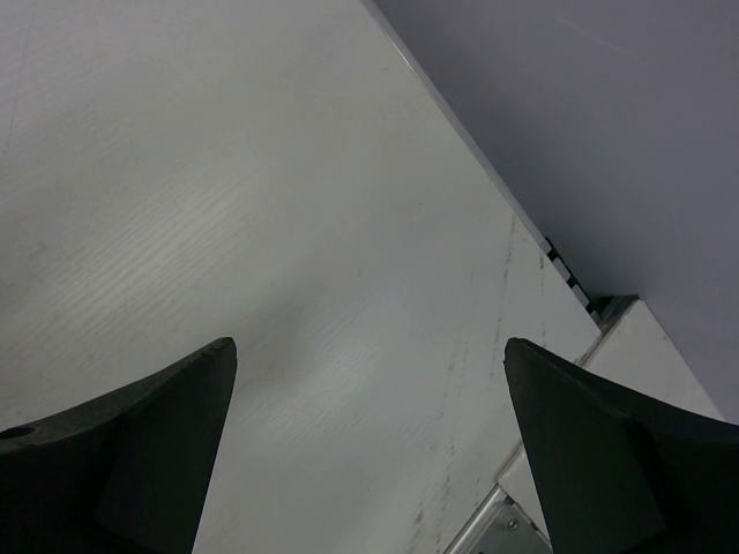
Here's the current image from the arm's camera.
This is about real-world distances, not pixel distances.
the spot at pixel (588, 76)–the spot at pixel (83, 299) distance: 11.9 in
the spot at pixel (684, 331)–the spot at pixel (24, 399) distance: 17.0 in
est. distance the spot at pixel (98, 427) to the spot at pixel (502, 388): 11.1 in
